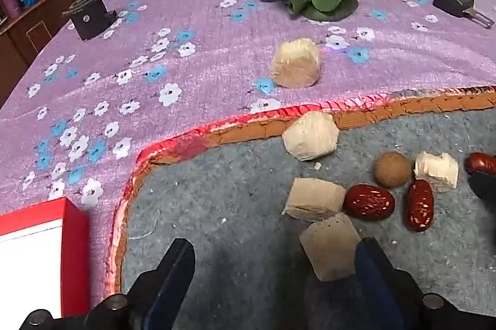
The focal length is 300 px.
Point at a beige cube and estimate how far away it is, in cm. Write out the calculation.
Pixel: (329, 252)
Opposite edges: (309, 260), (359, 235)
Span in pixels = √((359 - 309)² + (260 - 235)²) = 56 px
Real span ≈ 2.7 cm
Distance = focal length · real span / span in pixels = 300 · 2.7 / 56 = 14.5 cm
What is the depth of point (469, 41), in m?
0.259
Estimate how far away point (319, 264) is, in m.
0.135
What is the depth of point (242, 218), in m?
0.166
